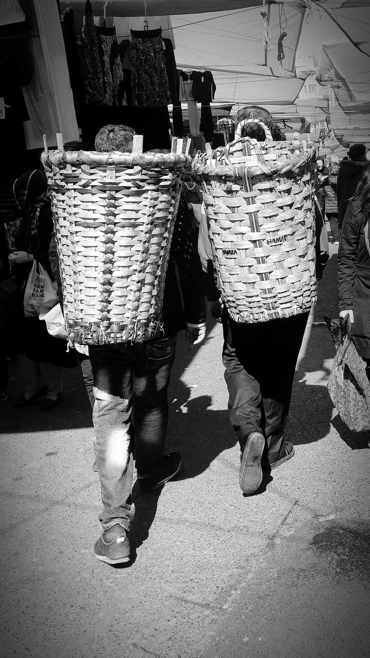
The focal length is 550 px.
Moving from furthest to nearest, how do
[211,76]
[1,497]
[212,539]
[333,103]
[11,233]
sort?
1. [333,103]
2. [211,76]
3. [11,233]
4. [1,497]
5. [212,539]

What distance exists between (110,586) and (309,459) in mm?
1507

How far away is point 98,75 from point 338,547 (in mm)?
4710

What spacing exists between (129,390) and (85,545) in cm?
85

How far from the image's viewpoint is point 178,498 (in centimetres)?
317

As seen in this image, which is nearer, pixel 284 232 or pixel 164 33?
pixel 284 232

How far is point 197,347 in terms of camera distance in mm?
6121

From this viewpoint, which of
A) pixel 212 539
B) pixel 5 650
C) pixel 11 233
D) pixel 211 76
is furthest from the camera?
pixel 211 76

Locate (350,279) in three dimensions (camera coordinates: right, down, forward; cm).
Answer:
(102, -30, 339)

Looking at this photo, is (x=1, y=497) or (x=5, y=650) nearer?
(x=5, y=650)

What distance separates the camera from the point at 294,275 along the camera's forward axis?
2.47 meters

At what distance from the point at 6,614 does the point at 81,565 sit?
399 mm

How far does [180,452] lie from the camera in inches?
146

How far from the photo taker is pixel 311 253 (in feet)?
8.31

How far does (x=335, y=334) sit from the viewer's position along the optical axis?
347 centimetres

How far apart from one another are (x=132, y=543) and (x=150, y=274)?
1395 mm

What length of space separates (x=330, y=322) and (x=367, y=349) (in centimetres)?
31

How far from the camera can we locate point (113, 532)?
8.41 feet

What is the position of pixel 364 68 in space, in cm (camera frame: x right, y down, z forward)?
(354, -514, 1085)

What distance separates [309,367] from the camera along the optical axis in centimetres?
508

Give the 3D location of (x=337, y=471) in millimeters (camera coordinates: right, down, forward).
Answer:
(910, 846, 3273)

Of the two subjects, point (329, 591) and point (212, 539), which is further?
point (212, 539)

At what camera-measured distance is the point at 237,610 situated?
7.40 feet
